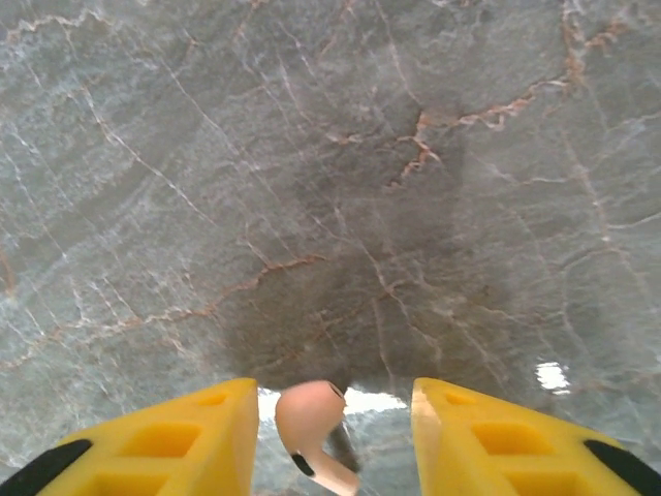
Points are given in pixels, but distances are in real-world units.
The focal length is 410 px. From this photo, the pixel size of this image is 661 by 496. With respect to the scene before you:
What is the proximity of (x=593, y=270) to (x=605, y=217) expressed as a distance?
0.01m

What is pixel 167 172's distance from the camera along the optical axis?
3.58 inches

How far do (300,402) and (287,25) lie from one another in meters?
0.08

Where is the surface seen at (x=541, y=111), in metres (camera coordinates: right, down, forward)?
(0.040, -0.026, 0.078)

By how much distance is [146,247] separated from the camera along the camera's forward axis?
0.315ft

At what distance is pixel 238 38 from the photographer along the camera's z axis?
0.08m

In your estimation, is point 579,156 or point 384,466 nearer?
point 579,156

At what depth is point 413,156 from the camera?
83 mm

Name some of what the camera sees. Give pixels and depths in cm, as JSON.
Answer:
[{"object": "pink earbud", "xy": [308, 419], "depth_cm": 9.2}]

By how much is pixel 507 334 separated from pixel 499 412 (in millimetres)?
22

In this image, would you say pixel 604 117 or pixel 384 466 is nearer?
pixel 604 117

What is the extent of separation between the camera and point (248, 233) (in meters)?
0.09

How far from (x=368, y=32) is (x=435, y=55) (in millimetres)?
14

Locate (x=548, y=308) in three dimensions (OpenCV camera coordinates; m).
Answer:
(0.046, 0.014, 0.087)

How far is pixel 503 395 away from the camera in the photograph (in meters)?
0.09

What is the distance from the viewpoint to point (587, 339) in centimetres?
8.7

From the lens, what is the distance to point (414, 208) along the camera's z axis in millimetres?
86
